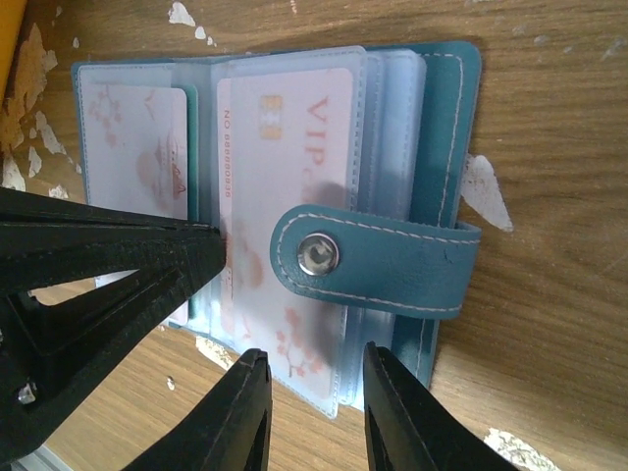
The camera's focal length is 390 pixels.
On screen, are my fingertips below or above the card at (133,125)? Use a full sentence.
In the image, the fingertips are below the card at (133,125).

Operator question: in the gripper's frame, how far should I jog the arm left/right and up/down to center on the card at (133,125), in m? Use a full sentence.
The sideways and vertical offset from the gripper's axis to the card at (133,125) is 0.065 m to the left and 0.048 m up.

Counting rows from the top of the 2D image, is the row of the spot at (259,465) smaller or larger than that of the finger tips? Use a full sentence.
The row number is larger for the spot at (259,465).

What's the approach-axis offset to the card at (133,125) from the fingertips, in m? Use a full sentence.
To be level with the card at (133,125), the gripper must still advance 0.067 m.

